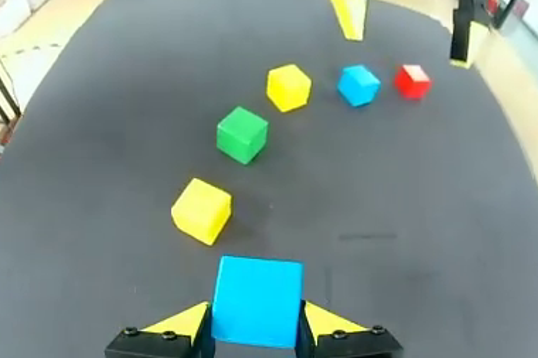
The blue cube has a width of 0.03 m.
The picture puts the blue cube at a depth of 0.10 m.
